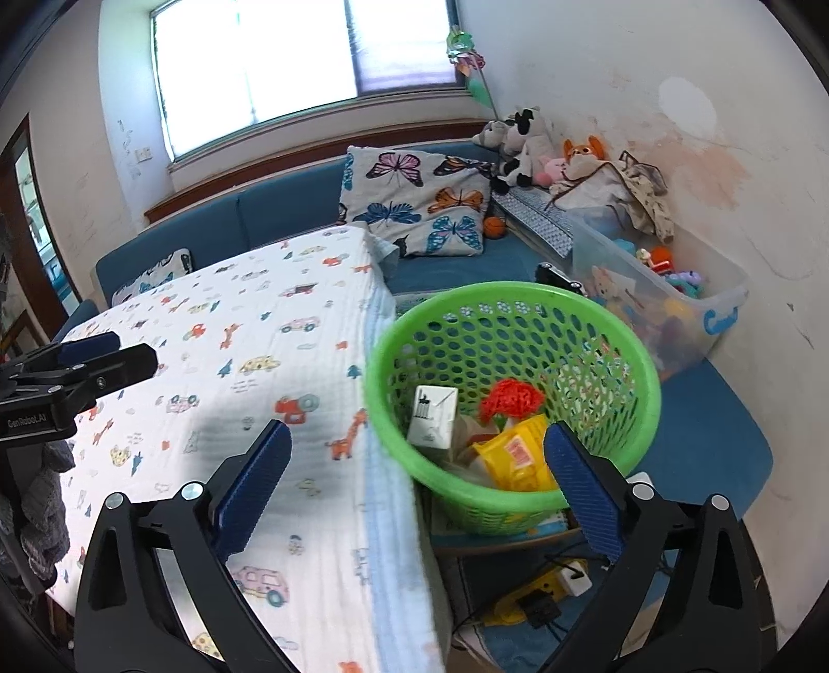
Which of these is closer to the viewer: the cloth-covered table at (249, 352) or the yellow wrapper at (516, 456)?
the yellow wrapper
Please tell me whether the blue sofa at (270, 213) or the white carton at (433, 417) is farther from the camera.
the blue sofa
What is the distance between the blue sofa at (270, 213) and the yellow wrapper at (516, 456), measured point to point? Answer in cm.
132.1 cm
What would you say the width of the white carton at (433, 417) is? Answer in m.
0.041 m
